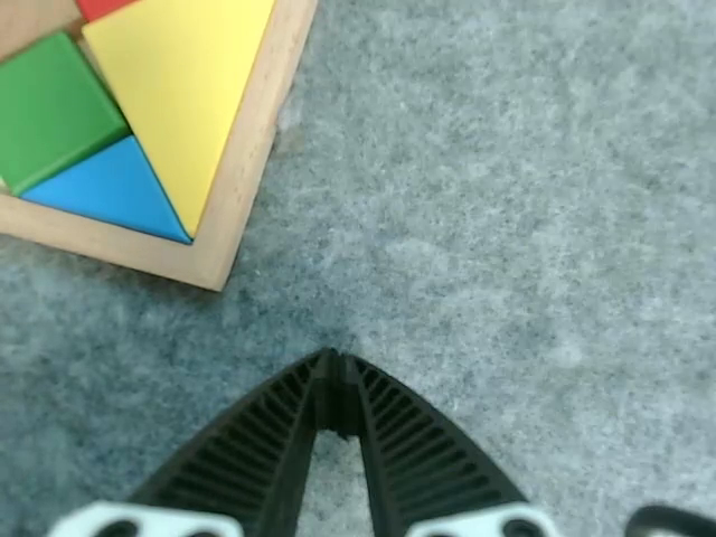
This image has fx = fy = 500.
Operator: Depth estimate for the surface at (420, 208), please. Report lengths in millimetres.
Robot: Around 139 mm.
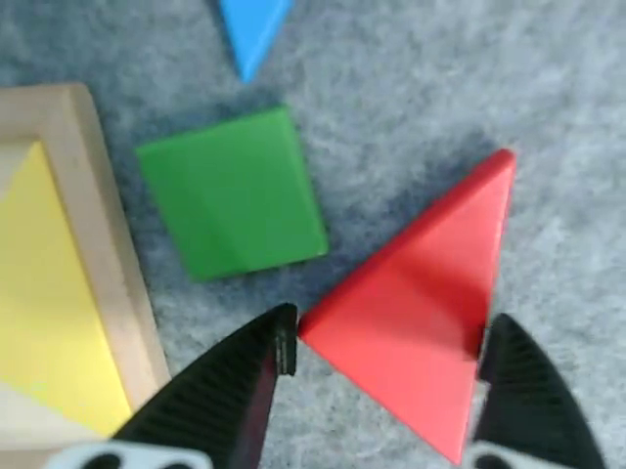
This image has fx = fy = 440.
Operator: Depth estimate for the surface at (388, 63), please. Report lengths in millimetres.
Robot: Around 97 mm.
